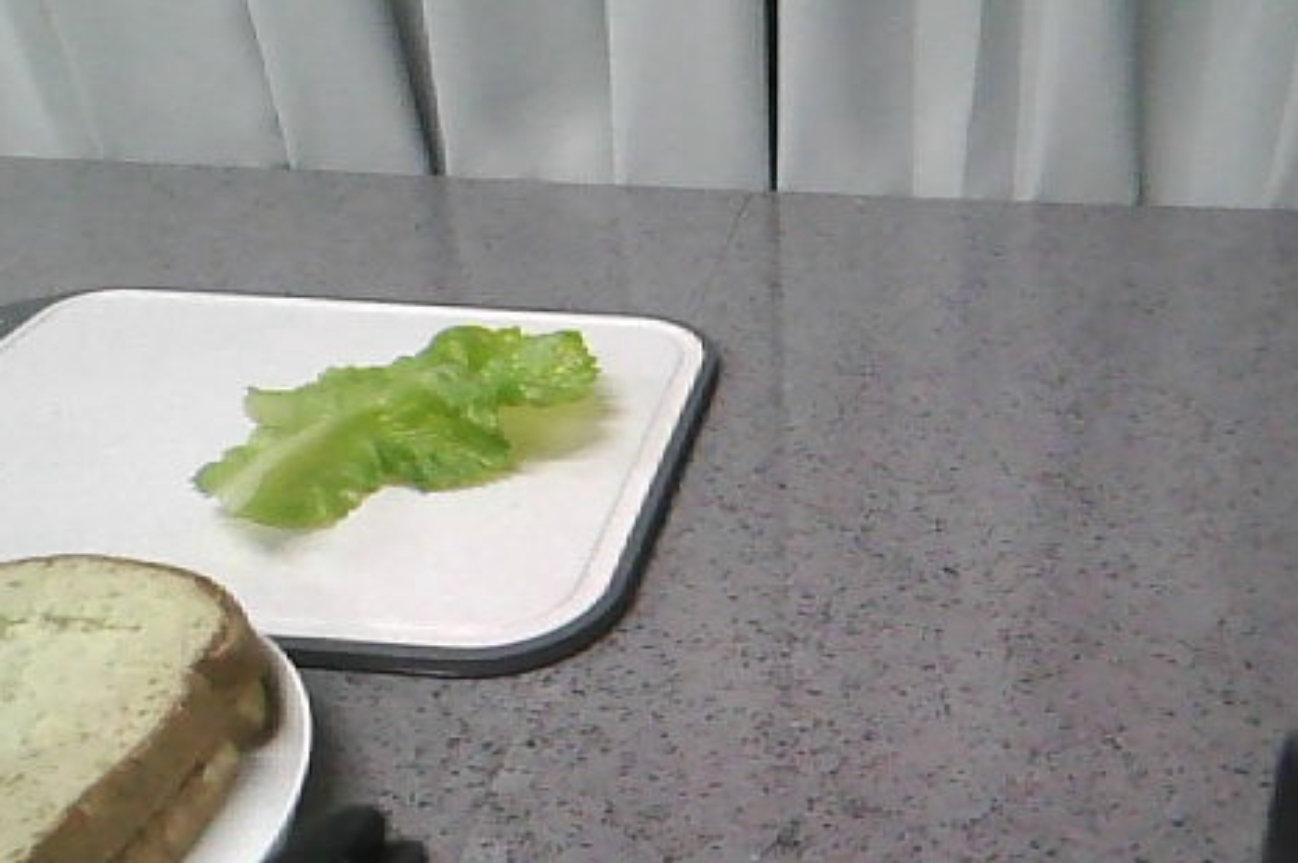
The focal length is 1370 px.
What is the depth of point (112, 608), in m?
0.378
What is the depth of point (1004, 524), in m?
0.488
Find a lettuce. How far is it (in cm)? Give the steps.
Location: (396, 424)
Opposite edges: (200, 489), (596, 366)
Size in pixels = sqrt((596 - 200)^2 + (489 - 366)^2) = 415 px
True size ≈ 14.8 cm
Distance = focal length * true size / size in pixels = 1370 * 14.8 / 415 = 48.9 cm
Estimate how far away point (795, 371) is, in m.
0.588
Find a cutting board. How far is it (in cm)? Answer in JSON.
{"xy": [93, 444], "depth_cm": 52.5}
